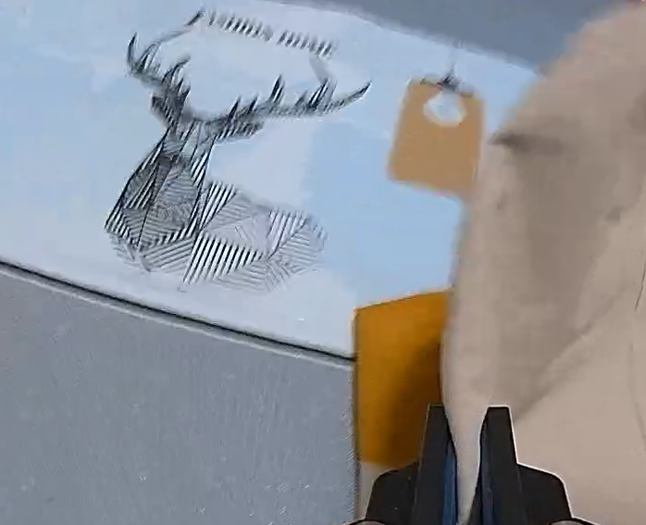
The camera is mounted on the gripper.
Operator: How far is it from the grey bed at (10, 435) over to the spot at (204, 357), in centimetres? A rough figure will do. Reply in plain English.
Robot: Going straight from the grey bed at (10, 435) to the spot at (204, 357) covers 10 centimetres.
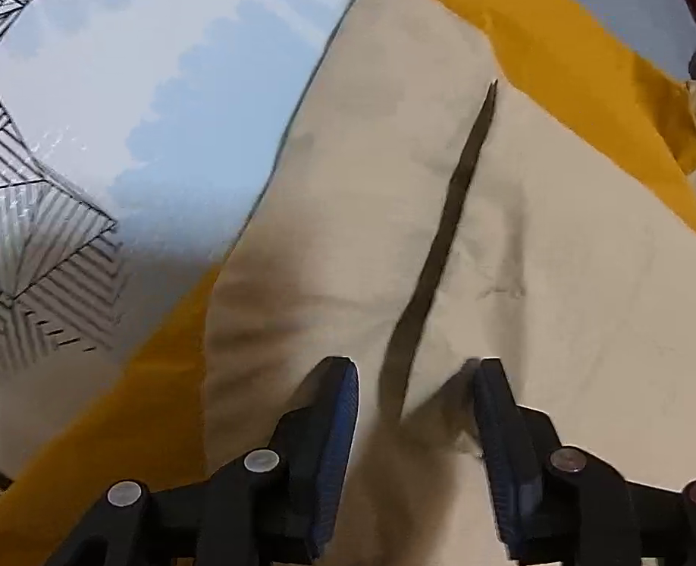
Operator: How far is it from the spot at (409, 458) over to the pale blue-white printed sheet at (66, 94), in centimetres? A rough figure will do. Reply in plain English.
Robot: Going straight from the spot at (409, 458) to the pale blue-white printed sheet at (66, 94) covers 14 centimetres.
